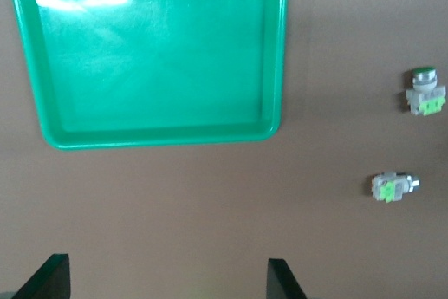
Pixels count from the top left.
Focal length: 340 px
> how far forward along the approach axis is the green tray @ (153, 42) relative to the finger tips
around 30.4 centimetres
> wrist cam: the green tray above or below the jaws' center line, how far
18.1 centimetres up
> Left or right: where is the green tray relative to the jaws?
left
